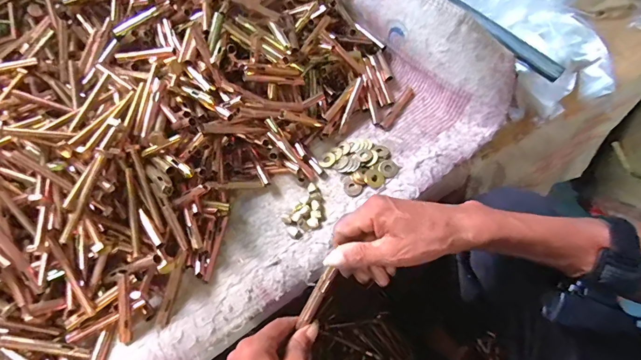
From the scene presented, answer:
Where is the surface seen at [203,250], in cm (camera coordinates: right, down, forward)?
(-13.9, 8.4, 42.7)

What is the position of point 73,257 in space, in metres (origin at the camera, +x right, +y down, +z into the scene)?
(-0.273, 0.085, 0.398)

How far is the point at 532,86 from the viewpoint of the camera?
540mm

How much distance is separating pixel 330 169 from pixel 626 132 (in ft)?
2.552

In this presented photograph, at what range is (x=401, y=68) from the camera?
1.885 ft

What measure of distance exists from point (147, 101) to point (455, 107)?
41.3 cm

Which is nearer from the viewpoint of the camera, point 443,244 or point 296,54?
point 443,244

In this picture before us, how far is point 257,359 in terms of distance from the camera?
0.293m

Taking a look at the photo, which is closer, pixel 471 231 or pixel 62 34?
pixel 471 231

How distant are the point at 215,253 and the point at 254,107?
19.4 centimetres

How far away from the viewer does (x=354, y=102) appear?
1.743ft

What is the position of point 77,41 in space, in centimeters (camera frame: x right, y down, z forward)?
(-34.2, -19.5, 50.7)

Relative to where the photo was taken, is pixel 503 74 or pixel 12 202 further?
pixel 503 74

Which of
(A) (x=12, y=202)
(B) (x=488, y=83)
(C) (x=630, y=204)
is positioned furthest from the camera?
(C) (x=630, y=204)

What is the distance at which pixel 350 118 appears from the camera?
530 mm

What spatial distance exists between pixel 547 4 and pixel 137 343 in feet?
2.366

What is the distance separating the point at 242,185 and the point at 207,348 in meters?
0.198

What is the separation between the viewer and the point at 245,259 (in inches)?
17.40

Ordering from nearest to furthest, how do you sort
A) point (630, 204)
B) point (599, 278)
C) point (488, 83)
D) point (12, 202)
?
1. point (599, 278)
2. point (12, 202)
3. point (488, 83)
4. point (630, 204)

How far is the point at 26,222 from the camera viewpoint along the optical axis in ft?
1.320

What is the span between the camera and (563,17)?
0.544m

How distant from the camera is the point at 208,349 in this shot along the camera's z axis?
39.3cm
